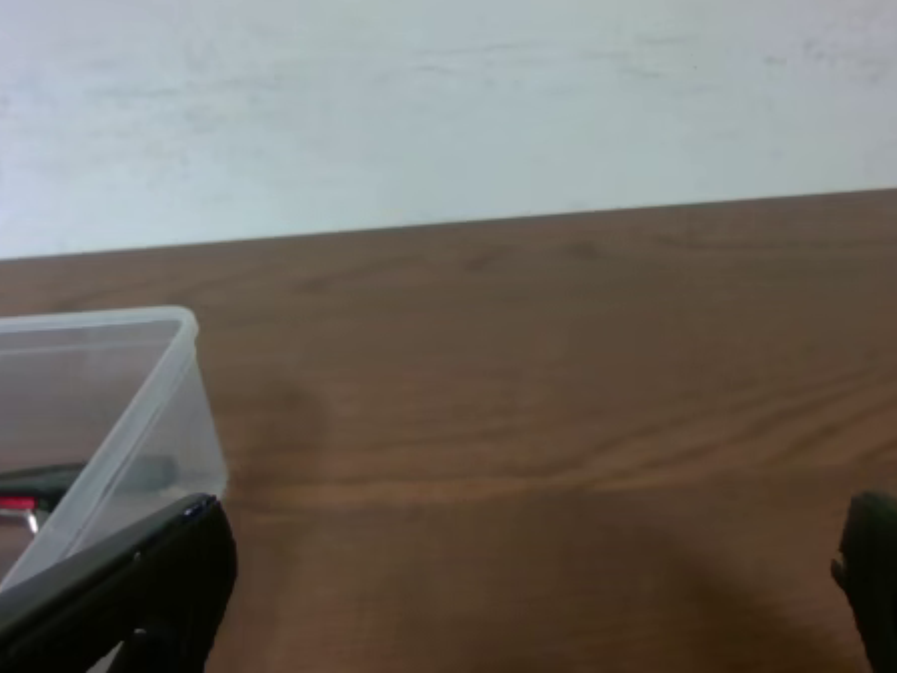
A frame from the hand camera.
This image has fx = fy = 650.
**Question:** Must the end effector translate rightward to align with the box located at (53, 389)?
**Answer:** no

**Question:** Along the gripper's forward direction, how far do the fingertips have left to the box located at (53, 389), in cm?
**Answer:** around 20.1 cm

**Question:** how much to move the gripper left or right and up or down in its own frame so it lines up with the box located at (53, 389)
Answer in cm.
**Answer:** 23.5 cm left, 9.8 cm down

